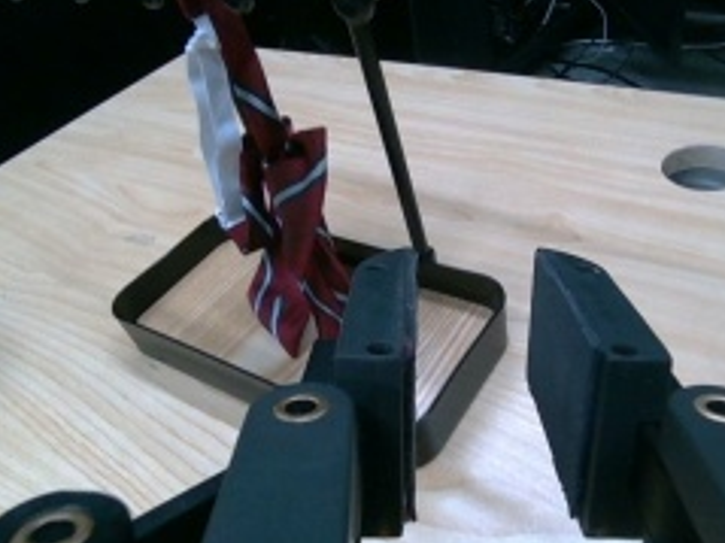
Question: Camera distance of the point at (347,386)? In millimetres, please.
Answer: About 76mm from the camera.

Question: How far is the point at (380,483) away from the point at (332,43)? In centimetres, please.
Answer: The distance is about 166.5cm.

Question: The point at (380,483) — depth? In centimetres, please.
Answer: Estimated at 7.8cm.

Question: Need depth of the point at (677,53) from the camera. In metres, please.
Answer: Roughly 1.483m.

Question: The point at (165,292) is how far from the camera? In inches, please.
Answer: Around 15.5in.

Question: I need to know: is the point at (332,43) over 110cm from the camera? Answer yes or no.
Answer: Yes.

